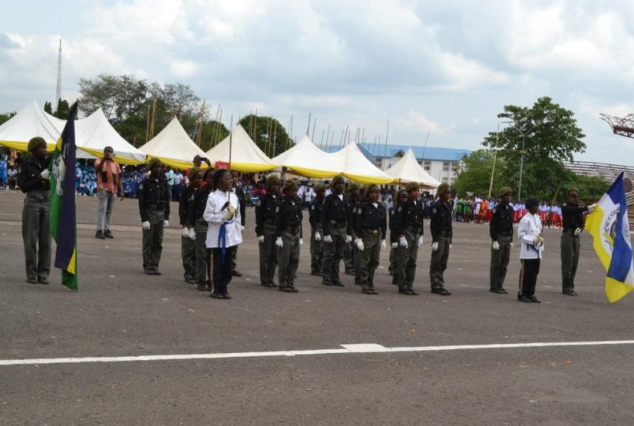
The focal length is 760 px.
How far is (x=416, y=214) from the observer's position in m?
13.5

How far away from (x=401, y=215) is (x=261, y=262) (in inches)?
103

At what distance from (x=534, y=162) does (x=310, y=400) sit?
67430 mm

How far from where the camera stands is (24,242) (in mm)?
10771

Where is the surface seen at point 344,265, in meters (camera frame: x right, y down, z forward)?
(0.60, 1.15, 16.73)

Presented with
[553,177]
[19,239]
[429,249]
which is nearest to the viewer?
[19,239]

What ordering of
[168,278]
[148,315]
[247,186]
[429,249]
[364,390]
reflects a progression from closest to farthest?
[364,390] < [148,315] < [168,278] < [429,249] < [247,186]

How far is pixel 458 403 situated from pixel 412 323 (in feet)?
12.2

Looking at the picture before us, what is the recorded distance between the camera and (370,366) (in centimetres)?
758

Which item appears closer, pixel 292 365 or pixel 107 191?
pixel 292 365

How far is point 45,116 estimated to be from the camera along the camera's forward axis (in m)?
37.7

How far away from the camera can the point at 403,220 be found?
1339cm

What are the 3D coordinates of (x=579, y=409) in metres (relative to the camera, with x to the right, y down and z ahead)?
(2.28, 1.71, 6.56)

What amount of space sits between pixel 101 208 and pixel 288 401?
1250 centimetres

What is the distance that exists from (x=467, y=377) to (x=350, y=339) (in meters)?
1.75

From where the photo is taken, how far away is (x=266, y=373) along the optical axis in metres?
7.00

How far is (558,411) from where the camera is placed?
645cm

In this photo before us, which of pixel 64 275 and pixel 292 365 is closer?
pixel 292 365

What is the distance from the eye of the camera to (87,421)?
17.5ft

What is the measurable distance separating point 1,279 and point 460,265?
11391 mm

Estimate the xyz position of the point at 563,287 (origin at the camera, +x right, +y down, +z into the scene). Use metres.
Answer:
(4.88, 1.48, 14.98)

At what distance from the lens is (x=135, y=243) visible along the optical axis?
685 inches

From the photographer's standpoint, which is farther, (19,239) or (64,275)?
(19,239)
